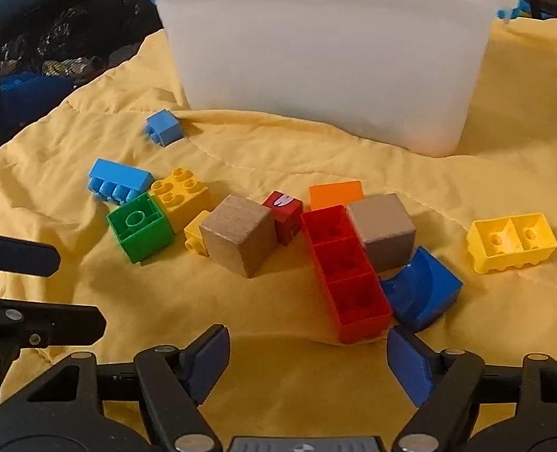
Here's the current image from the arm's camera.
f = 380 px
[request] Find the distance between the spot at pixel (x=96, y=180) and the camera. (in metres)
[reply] 0.230 metres, roughly.
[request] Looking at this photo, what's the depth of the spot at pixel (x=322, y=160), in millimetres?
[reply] 247 millimetres, roughly.
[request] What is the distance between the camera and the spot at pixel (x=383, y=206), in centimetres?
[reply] 18.5 centimetres or so.
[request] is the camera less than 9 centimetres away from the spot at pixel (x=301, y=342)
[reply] no
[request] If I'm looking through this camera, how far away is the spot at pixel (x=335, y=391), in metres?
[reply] Its depth is about 0.147 metres.
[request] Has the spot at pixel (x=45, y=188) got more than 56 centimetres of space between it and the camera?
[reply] no
